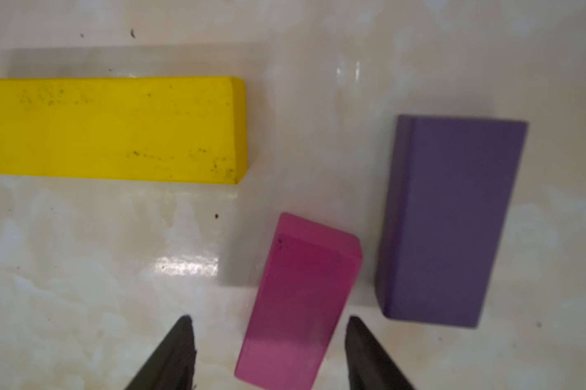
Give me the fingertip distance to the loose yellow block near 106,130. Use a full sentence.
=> From the fingertips, the distance to the loose yellow block near 106,130 comes to 86 mm.
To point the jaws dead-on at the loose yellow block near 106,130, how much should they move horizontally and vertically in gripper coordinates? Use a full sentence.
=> The in-plane displacement from the gripper axis to the loose yellow block near 106,130 amounts to 56 mm left and 62 mm up.
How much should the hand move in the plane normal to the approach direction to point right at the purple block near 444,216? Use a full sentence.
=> Aligning the claw with the purple block near 444,216 in the tool frame takes 49 mm right and 43 mm up.
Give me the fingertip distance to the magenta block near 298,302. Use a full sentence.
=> From the fingertips, the distance to the magenta block near 298,302 comes to 15 mm.
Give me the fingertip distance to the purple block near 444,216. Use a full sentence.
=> From the fingertips, the distance to the purple block near 444,216 comes to 66 mm.
